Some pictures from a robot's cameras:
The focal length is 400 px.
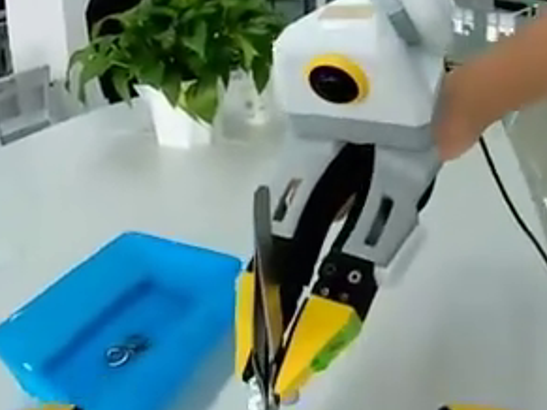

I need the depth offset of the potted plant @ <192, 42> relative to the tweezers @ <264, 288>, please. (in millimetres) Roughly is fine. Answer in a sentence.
The potted plant @ <192, 42> is 366 mm farther back.
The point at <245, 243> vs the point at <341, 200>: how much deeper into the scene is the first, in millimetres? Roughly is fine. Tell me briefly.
205 mm behind.
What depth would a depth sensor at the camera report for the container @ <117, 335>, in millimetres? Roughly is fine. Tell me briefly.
285 mm, roughly.
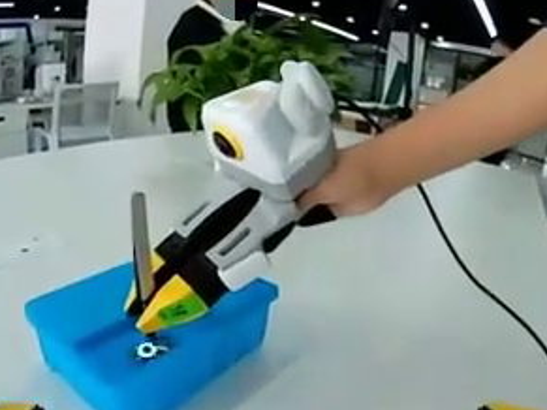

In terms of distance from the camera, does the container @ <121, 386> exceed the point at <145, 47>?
no
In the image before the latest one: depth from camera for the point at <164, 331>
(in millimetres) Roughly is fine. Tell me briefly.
About 291 mm from the camera.
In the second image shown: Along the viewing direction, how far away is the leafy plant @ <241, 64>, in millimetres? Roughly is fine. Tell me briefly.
Roughly 676 mm.
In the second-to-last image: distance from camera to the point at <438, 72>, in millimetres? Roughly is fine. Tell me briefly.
166 mm or so.
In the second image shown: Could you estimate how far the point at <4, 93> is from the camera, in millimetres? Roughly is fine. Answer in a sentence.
It's roughly 2590 mm from the lens.
